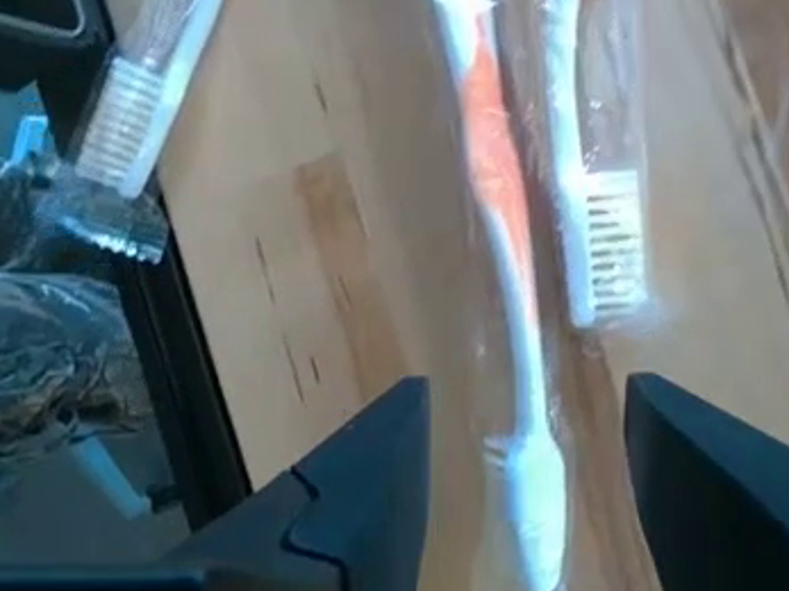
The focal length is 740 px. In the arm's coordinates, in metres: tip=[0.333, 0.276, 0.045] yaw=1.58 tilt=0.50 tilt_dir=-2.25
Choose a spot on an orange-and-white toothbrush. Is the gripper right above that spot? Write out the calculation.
Orange-and-white toothbrush: pixel (489, 207)
Spot straight below the gripper: (607, 353)
Offset right in the picture ~ -0.022 m
Offset up in the picture ~ 0.030 m
Picture right, in the arm's axes = (cos(yaw), sin(yaw)) = (cos(1.58), sin(1.58)) = (-0.009, 1.000)
Picture up, in the arm's axes = (-sin(yaw), cos(yaw)) = (-1.000, -0.009)
Move = offset right * picture right + offset up * picture up = -0.022 * (-0.009, 1.000) + 0.030 * (-1.000, -0.009) = (-0.030, -0.022) m
Target = tip + move = (0.333, 0.276) + (-0.030, -0.022) = (0.303, 0.254) m
Length of the move = sqrt((-0.030)**2 + (-0.022)**2) = 0.037 m
Lined up (within 0.02 m)? 0.037 >= 0.02, so no
